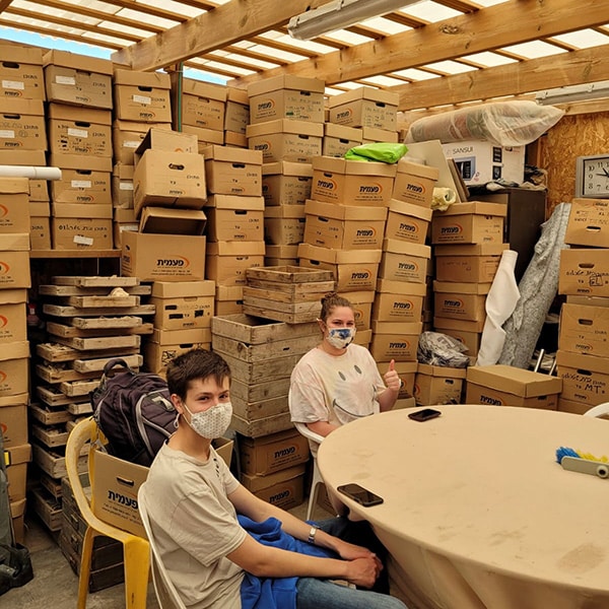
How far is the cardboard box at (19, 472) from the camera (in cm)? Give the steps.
Edge pixels: (17, 445), (17, 501)
Real span ≈ 27.7 cm
Span in pixels = 501 - 445 = 56 px
Focal length ≈ 620 px
Distance = focal length · real span / span in pixels = 620 · 27.7 / 56 = 306.7 cm
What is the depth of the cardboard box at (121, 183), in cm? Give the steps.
Edge pixels: (123, 164), (122, 208)
Real span ≈ 28.7 cm
Span in pixels = √((123 - 122)² + (208 - 164)²) = 44 px
Distance = focal length · real span / span in pixels = 620 · 28.7 / 44 = 404.4 cm
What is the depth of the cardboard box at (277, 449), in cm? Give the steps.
Edge pixels: (236, 453), (308, 442)
Real span ≈ 40.7 cm
Span in pixels = √((308 - 236)² + (453 - 442)²) = 73 px
Distance = focal length · real span / span in pixels = 620 · 40.7 / 73 = 345.7 cm
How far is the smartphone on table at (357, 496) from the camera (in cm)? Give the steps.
Edge pixels: (342, 485), (378, 505)
Real span ≈ 10.9 cm
Span in pixels = √((378 - 342)² + (505 - 485)²) = 41 px
Distance = focal length · real span / span in pixels = 620 · 10.9 / 41 = 164.8 cm
